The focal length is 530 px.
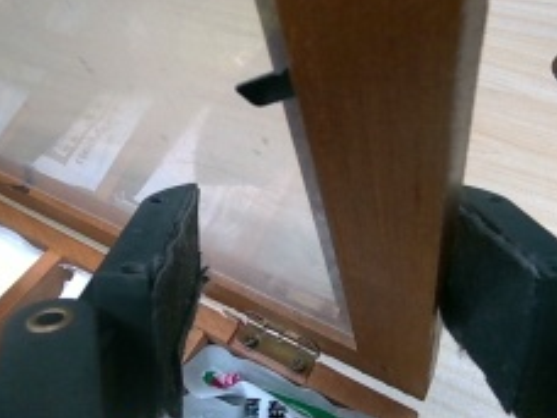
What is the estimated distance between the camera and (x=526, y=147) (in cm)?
26.4

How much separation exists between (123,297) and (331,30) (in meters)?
0.04

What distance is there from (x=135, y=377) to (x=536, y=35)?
0.33m

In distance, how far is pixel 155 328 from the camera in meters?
0.07

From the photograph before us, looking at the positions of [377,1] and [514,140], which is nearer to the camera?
[377,1]

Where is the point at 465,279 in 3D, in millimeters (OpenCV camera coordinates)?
(30, 11, 86)

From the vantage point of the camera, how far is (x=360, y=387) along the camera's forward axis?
144 millimetres

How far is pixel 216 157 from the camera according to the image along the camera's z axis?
0.308 feet

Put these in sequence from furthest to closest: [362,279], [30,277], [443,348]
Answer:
[443,348] → [30,277] → [362,279]

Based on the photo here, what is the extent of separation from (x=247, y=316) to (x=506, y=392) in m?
0.09

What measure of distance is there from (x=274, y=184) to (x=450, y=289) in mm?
35

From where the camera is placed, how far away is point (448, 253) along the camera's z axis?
8.4cm

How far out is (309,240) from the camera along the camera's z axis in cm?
9.5

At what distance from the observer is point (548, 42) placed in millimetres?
316

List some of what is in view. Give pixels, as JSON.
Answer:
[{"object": "glass pane", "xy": [123, 79]}]

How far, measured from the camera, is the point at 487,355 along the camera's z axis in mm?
81

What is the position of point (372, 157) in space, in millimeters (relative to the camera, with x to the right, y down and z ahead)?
(12, -7, 68)

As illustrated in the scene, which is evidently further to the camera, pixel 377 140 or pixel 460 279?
pixel 460 279
